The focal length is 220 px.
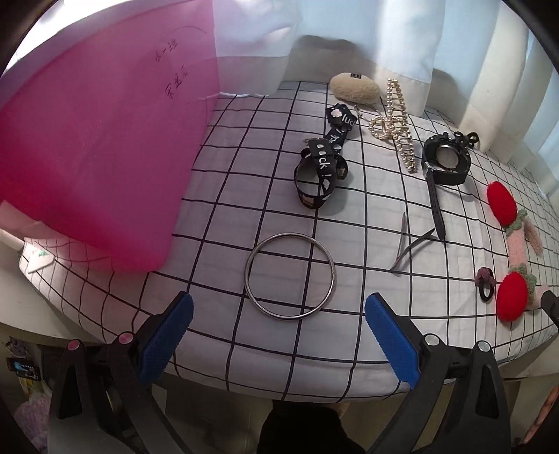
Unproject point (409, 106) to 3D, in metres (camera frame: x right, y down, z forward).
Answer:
(0.212, -0.206, 0.253)

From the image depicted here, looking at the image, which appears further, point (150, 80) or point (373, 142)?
point (373, 142)

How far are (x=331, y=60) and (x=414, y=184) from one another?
0.253 metres

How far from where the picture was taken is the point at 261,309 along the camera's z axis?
15.4 centimetres

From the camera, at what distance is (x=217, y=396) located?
0.693 metres

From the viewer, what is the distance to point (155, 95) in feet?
0.351

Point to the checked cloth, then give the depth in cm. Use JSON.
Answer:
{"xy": [223, 196], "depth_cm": 20.0}

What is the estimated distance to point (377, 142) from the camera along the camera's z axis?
0.754 feet

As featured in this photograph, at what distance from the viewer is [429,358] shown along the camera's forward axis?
53mm

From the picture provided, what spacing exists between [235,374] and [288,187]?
170 millimetres

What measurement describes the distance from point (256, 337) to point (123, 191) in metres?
0.135

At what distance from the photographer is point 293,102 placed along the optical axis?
0.266 m

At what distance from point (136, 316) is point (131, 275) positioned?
41mm

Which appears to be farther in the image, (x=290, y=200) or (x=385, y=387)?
(x=290, y=200)

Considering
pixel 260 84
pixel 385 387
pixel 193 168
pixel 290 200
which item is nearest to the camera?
pixel 385 387

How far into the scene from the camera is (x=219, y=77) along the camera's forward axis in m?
0.259

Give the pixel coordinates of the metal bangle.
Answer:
[290,276]

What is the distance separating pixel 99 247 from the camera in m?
0.098

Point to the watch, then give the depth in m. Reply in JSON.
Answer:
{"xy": [445, 164], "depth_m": 0.204}

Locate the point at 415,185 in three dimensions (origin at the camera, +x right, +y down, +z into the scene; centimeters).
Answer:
(15.4, -5.4, 20.1)
